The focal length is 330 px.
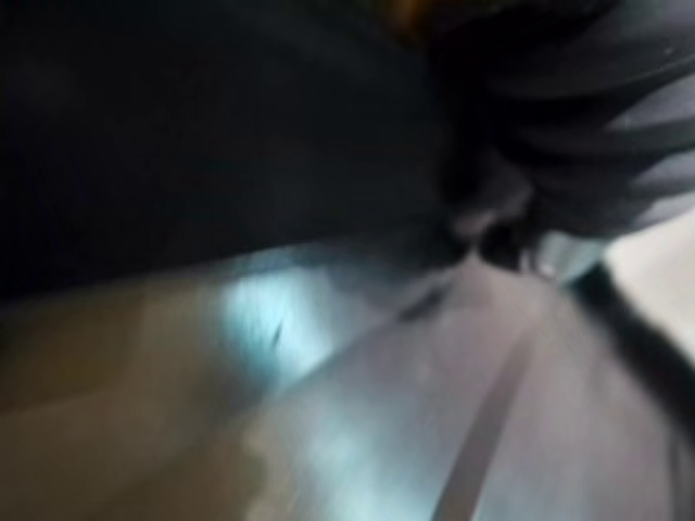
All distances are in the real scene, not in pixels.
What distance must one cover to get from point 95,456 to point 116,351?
24 mm

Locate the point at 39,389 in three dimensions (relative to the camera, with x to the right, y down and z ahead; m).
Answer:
(-0.043, 0.016, 0.044)

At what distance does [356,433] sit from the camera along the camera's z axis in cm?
6.7

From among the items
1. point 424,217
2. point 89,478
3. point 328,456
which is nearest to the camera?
point 89,478

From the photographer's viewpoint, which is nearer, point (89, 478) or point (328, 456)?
point (89, 478)

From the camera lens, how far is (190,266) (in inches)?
2.98

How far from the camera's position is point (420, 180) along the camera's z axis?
0.354 ft

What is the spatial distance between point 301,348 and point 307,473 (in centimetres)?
2.6

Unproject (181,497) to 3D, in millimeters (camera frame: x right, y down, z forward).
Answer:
(-25, 33, 47)

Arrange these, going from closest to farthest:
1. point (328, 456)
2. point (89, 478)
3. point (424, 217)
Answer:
point (89, 478) → point (328, 456) → point (424, 217)

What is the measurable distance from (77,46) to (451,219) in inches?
3.83

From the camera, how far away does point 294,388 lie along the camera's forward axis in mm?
61

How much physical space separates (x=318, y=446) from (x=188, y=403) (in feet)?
0.082

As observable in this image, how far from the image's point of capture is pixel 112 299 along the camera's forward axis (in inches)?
2.60

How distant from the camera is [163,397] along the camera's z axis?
5.3 cm

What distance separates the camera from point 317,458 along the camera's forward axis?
6.2 centimetres

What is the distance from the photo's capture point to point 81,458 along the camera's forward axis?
4.4cm

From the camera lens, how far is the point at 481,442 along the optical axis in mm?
89

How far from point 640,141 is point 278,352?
0.254 ft

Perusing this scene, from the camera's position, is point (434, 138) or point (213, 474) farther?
point (434, 138)

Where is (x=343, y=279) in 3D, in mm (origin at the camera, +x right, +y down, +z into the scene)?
(-4, 2, 94)

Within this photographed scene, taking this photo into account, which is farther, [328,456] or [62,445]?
[328,456]
